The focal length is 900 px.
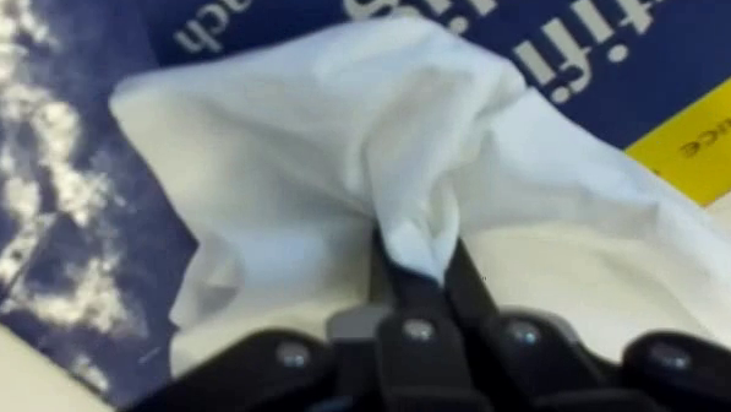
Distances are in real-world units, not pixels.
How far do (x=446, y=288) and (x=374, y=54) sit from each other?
0.133 ft

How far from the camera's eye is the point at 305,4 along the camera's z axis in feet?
0.55

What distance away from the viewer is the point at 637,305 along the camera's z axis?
0.17 meters

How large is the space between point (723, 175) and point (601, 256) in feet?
0.15

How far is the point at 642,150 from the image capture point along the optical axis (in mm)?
193

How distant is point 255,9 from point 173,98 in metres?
0.02

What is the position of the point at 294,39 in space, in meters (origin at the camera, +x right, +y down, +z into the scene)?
(-0.014, -0.032, 0.170)

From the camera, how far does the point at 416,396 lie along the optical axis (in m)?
0.11

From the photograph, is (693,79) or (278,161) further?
(693,79)

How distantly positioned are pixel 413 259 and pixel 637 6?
0.07 m

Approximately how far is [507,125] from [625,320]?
0.141 ft

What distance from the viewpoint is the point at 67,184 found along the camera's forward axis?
0.579ft

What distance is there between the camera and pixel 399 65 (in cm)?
15.2

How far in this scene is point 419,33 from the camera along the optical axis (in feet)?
0.51

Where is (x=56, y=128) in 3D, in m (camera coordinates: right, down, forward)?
(-0.060, -0.015, 0.170)

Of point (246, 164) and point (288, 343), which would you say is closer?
point (288, 343)

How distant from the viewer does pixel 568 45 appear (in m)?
0.18

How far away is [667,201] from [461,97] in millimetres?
42

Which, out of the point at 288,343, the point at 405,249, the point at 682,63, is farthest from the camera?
the point at 682,63

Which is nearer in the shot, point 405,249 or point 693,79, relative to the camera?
point 405,249

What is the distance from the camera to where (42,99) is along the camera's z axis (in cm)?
16.6

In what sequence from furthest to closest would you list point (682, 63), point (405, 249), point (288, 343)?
1. point (682, 63)
2. point (405, 249)
3. point (288, 343)

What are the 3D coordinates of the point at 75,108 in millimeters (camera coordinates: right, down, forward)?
(-56, -19, 169)
